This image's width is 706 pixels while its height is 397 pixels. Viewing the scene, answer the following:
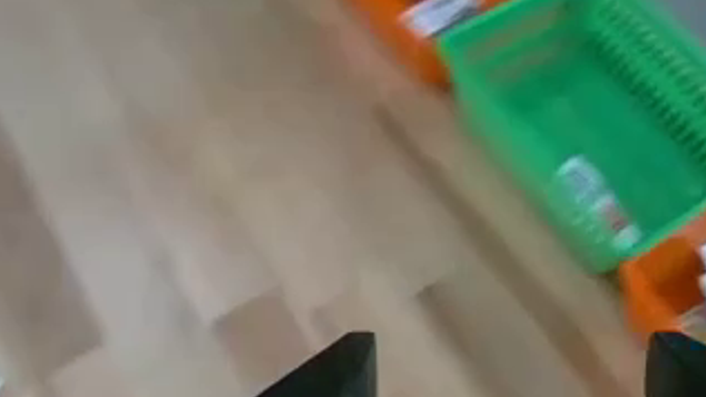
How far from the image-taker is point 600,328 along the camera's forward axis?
1.127 ft

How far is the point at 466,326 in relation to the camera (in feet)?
1.154

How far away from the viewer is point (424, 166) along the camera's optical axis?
0.402 meters

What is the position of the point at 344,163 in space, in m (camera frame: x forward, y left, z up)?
(0.407, 0.003, 0.019)

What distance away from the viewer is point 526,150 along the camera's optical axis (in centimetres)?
33.7

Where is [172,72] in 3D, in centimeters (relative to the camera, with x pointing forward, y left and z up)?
(45.1, 10.4, 7.4)

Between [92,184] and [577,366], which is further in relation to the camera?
[92,184]

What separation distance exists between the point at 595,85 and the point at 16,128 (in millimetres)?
332

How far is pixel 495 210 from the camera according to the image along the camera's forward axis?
38.3cm

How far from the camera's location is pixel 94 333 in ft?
1.212

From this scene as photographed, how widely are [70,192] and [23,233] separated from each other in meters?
0.031

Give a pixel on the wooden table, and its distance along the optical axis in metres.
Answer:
(172, 212), 0.401 metres

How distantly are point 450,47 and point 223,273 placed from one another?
0.537ft

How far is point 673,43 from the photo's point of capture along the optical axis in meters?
0.363

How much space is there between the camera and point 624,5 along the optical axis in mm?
383

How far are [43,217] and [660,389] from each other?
37.3 cm

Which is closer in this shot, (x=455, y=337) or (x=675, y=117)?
(x=455, y=337)

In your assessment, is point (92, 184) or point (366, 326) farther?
point (92, 184)
